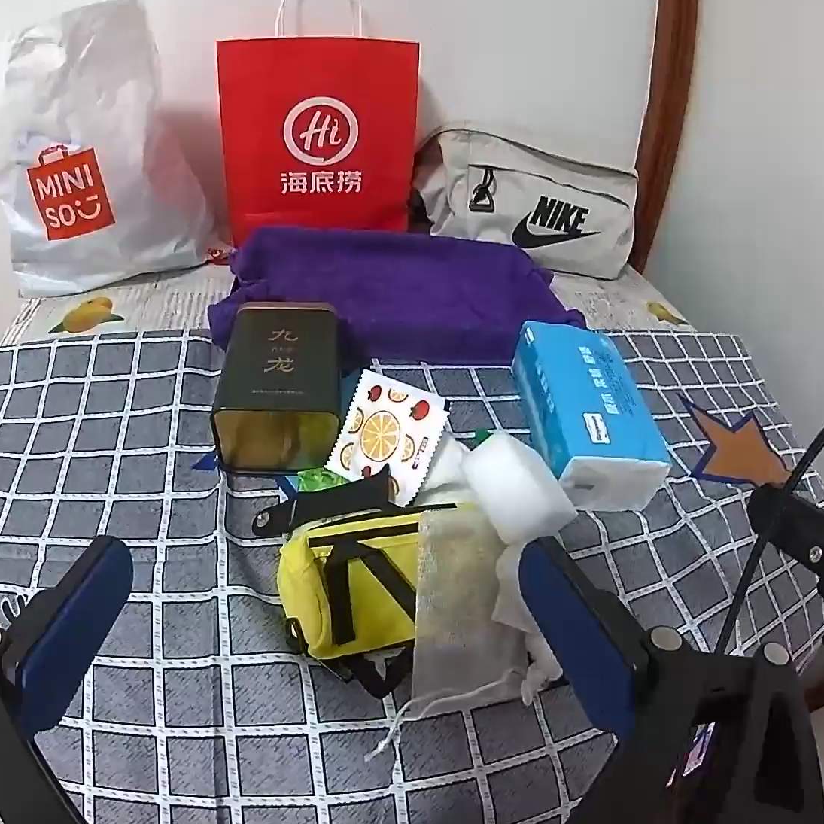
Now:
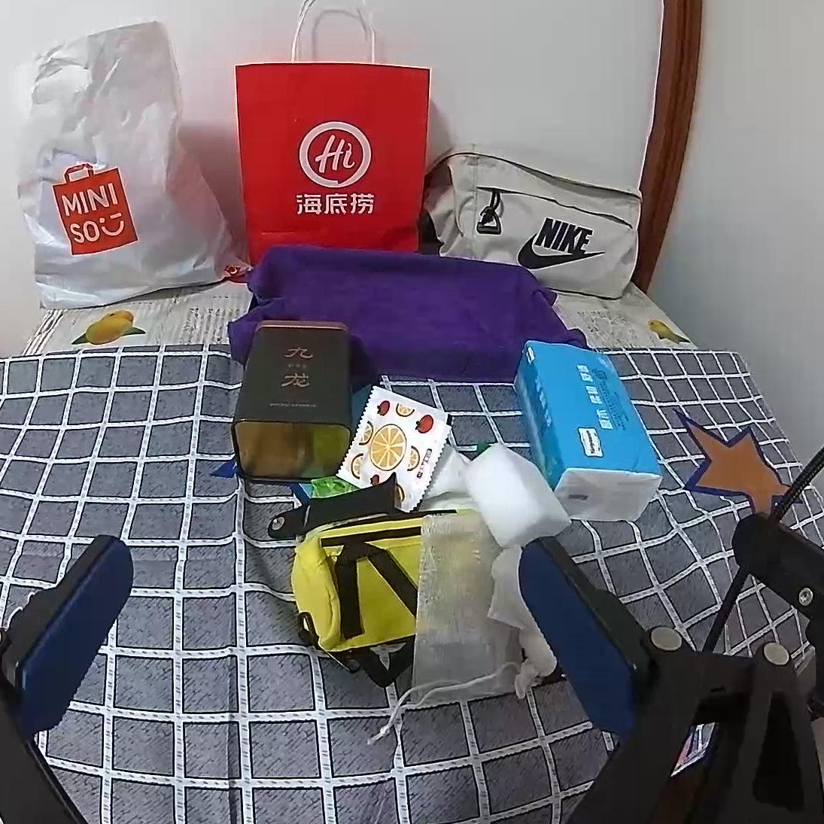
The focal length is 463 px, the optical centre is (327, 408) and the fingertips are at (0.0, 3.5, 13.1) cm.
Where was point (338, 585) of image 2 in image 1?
[328, 588]
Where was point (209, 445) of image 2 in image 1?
[189, 436]
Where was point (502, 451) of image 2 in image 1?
[504, 439]
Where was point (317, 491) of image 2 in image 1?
[305, 484]
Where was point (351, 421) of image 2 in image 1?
[340, 408]
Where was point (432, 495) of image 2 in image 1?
[429, 487]
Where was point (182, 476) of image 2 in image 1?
[161, 470]
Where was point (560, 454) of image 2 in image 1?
[564, 442]
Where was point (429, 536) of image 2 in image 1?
[428, 534]
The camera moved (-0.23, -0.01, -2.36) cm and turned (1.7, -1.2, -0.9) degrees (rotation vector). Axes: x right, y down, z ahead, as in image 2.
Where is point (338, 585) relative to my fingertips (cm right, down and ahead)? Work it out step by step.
Same point in image 1: (328, 588)
Lens distortion: small
Without the rotation = (328, 588) rotated by (-1.7, 1.2, 0.9) degrees = (335, 604)
Disparity in y = 604 - 585 = 19 px
Pixels from centre = 604 - 408 = 196 px
Depth = (focal length * move down - pixels from centre * move ahead) / disparity = (463 * (-0.01) - 196 * (-2.36)) / 19 = (-4.63 - (-462.56)) / 19 = 457.93 / 19 = 24.1 cm
Right of the camera ≈ 0.6 cm
Down from the camera ≈ 9.7 cm
From the fingertips = (right, down, depth) - fingertips = (0.6, 9.7, 24.1) - (0.0, 3.5, 13.1) = (0.6, 6.2, 11.0) cm
Would the fingertips close on that exact spot? no
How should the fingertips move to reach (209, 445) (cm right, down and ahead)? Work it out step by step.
Same point in image 1: (189, 436)
Lens distortion: too large to triangulate
Estimated depth ≈ 35.6 cm
Right of the camera ≈ -9.3 cm
Down from the camera ≈ 2.9 cm
From the fingertips = (right, down, depth) - fingertips = (-9.3, 2.9, 35.6) - (0.0, 3.5, 13.1) = (-9.3, -0.6, 22.5) cm
Would the fingertips close on that exact spot? no
